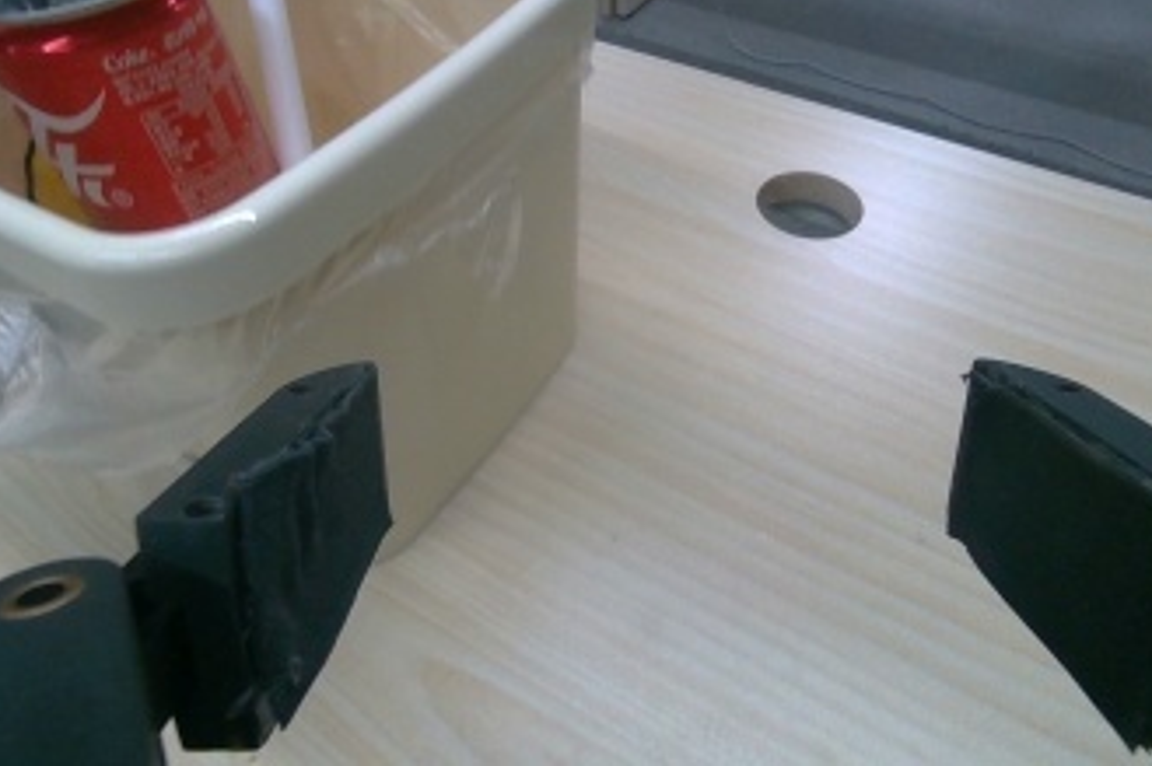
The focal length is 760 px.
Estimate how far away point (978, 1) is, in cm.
181.1
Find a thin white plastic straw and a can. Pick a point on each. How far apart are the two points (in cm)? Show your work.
Thin white plastic straw: pixel (260, 5), depth ~ 23.0 cm
Can: pixel (89, 33), depth ~ 17.8 cm
Offset across the image ~ 3.5 cm
Depth offset = 23.0 - 17.8 = 5.2 cm
Total distance = sqrt(offset across the image**2 + depth offset**2) = sqrt(3.5**2 + 5.2**2) = 6.3 cm
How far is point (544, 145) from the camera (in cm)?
21.4
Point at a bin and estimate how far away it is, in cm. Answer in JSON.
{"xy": [110, 341], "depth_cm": 14.8}
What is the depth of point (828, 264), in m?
0.336
